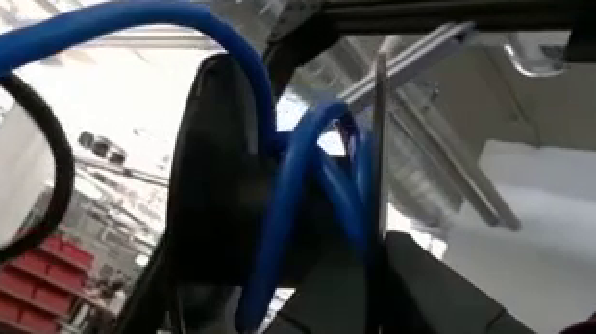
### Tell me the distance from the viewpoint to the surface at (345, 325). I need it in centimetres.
7.1 cm

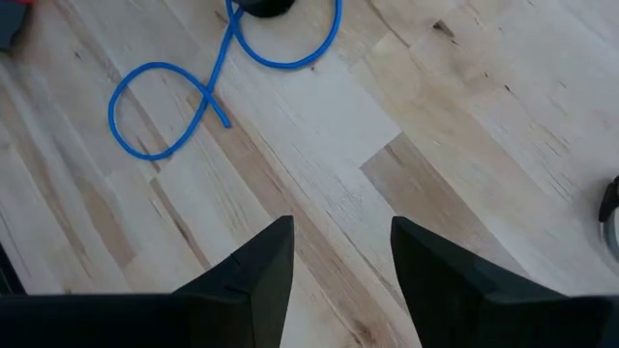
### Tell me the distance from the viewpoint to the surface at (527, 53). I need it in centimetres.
21.5 cm

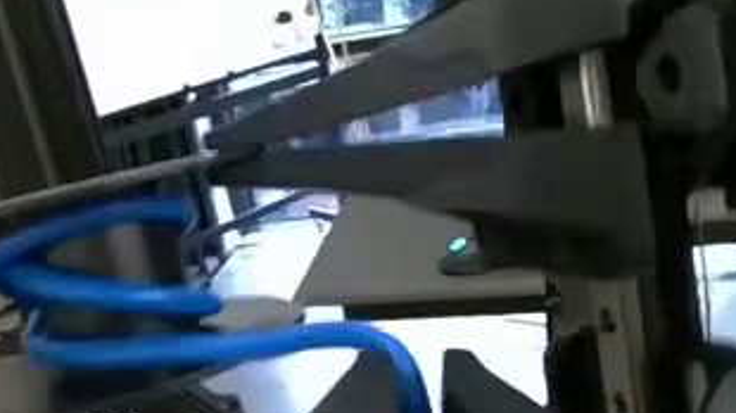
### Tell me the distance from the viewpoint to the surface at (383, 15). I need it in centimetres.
339.1 cm

